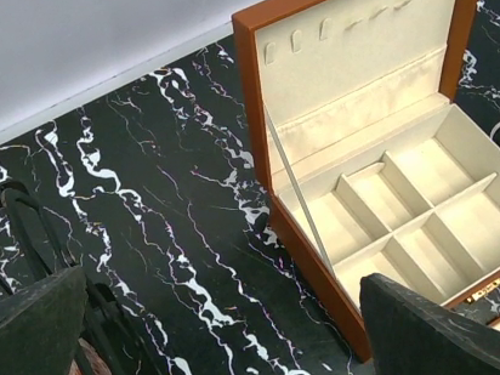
**Question:** which direction does the box lid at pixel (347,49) need to be dragged to reach the marble, right or left?
**Answer:** left

**Question:** can you tell me if the box lid is down or up from the marble in the picture?
**Answer:** up

**Question:** gripper needs to avoid the brown box at pixel (386,182) — move left or right?
**Answer:** left

**Question:** Relative to the brown box at pixel (386,182), is the box lid up or down in the image?
**Answer:** up

